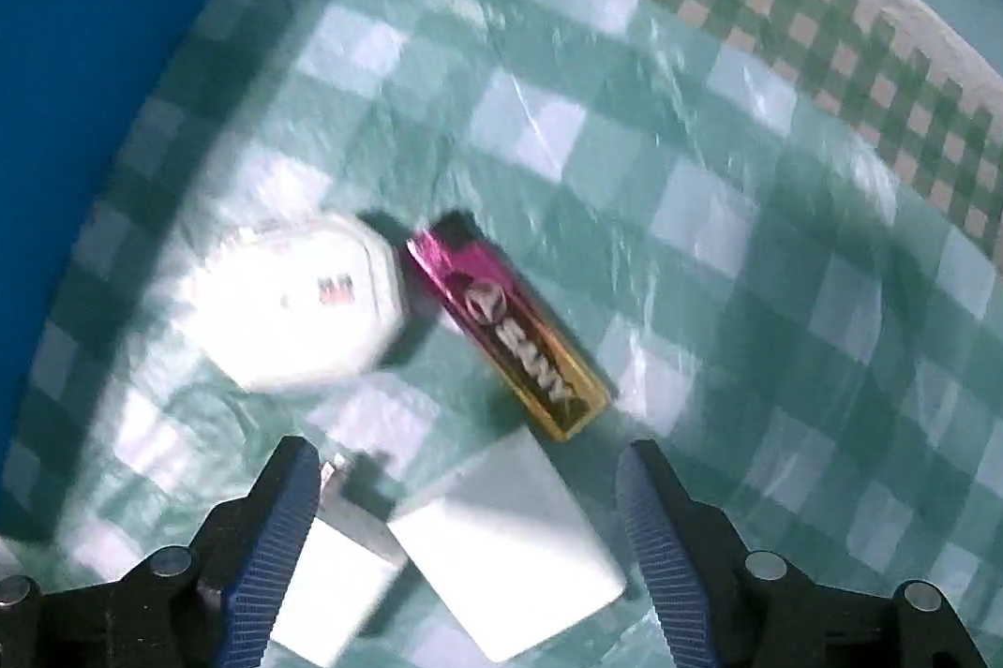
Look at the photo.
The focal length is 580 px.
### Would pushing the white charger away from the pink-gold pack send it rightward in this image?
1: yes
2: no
2

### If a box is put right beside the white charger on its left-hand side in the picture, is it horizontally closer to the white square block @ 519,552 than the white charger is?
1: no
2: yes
1

